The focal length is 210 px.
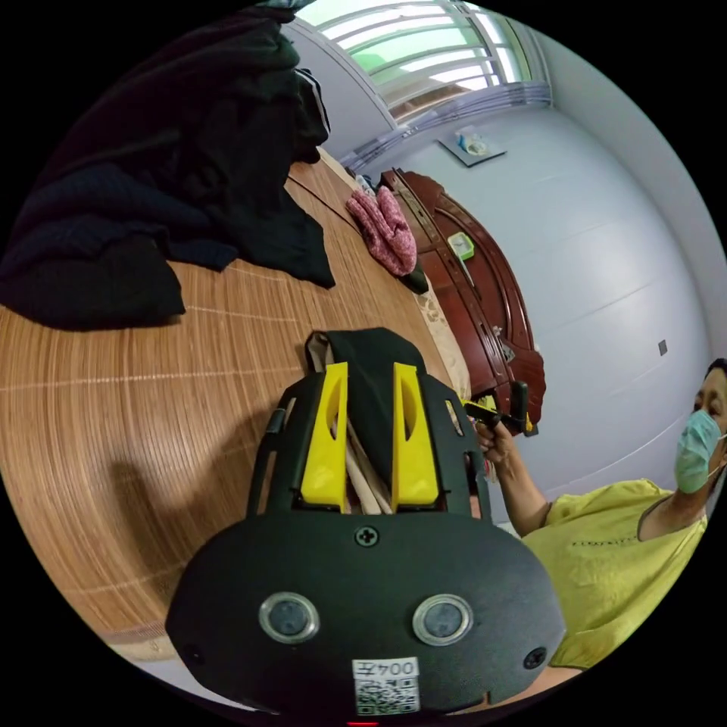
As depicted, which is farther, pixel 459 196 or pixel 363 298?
pixel 459 196

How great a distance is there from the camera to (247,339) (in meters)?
0.210

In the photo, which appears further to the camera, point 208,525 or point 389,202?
point 389,202

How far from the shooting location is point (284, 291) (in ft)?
0.939

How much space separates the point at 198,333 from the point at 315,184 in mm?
719

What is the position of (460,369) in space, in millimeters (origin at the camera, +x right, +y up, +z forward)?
(524, 5, 1125)

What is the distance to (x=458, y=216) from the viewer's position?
1327mm

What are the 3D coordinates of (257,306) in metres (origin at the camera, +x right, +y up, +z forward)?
(-0.134, 0.079, 0.237)

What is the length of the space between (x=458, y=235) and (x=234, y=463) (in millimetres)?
1756

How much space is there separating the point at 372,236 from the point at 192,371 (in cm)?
77.8

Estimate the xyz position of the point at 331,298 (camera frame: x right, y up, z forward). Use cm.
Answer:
(-6.7, 13.8, 39.4)

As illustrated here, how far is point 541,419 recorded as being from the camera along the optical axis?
118.3cm

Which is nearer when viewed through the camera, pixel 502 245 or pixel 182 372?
pixel 182 372

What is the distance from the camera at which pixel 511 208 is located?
1.158m

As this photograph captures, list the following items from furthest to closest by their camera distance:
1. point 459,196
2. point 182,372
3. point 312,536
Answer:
point 459,196 > point 182,372 > point 312,536

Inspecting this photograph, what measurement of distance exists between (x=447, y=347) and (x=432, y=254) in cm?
68.2

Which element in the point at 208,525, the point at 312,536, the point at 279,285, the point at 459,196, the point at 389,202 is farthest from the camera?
the point at 459,196

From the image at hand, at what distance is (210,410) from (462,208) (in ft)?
6.489

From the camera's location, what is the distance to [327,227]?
0.504 m

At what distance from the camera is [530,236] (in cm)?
112.6

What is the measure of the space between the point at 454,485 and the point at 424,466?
0.042ft

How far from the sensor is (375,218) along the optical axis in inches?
26.86

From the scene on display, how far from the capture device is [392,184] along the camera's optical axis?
4.794 feet
